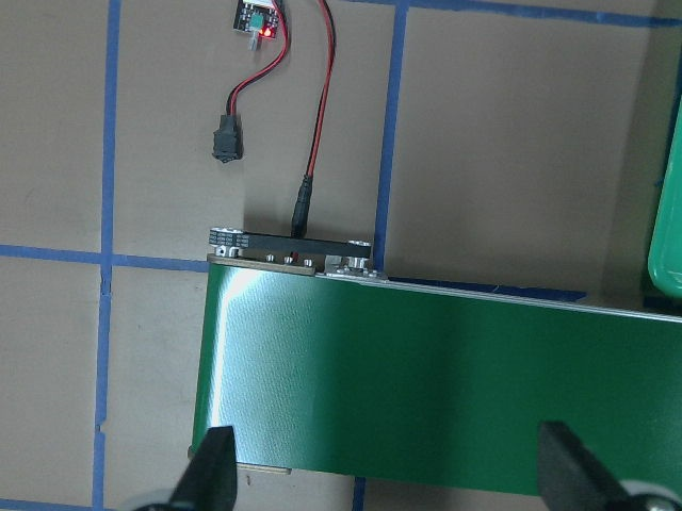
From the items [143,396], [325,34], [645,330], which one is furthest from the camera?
[143,396]

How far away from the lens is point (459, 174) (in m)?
0.426

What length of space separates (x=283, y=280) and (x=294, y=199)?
0.094 m

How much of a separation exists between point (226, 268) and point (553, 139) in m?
0.294

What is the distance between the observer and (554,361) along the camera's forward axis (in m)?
0.365

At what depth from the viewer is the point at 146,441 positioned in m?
0.450

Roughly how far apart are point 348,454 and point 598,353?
0.654 feet

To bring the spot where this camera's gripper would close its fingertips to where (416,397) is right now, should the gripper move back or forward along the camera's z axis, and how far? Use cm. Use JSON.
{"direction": "forward", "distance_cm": 20.7}

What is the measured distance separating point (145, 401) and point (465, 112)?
1.250 ft

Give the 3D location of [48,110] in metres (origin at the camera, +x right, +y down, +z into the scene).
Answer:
(-0.253, -0.126, 0.421)

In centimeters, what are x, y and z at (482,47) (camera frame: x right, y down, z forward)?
(11.6, -17.7, 41.6)

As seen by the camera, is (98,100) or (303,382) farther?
(98,100)

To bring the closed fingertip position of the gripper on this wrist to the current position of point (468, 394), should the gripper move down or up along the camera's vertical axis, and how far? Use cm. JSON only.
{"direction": "down", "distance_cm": 4.4}

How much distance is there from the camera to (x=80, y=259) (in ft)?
1.423

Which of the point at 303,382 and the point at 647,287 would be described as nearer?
the point at 303,382

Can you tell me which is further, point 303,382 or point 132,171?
point 132,171

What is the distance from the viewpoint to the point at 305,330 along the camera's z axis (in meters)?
0.365

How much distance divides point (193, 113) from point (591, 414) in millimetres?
398

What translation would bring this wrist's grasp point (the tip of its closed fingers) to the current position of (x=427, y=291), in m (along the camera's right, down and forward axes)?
(0.049, -0.033, 0.203)

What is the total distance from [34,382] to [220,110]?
11.67 inches

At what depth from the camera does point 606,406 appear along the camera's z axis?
36.8 cm

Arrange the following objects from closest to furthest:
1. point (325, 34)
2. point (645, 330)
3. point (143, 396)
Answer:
point (645, 330) → point (325, 34) → point (143, 396)

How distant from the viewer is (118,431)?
1.473 feet

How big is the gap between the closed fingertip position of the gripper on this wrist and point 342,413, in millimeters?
218

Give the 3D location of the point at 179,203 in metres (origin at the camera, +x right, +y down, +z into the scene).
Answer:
(-0.142, -0.047, 0.429)

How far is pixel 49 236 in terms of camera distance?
432 millimetres

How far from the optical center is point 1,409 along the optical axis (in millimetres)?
447
